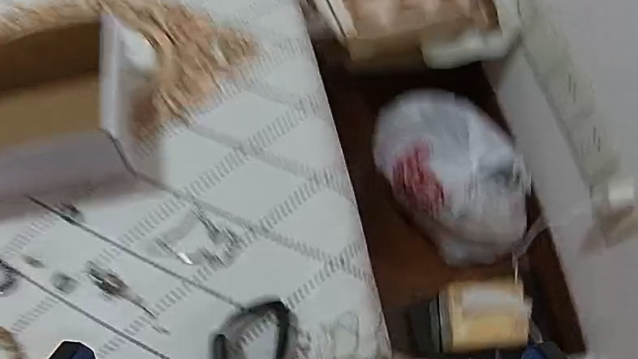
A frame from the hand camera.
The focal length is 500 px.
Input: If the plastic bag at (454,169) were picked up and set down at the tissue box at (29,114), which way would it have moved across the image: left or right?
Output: left
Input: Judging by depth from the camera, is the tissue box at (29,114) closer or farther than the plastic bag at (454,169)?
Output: closer
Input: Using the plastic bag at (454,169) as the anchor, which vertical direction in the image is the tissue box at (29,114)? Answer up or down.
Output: up
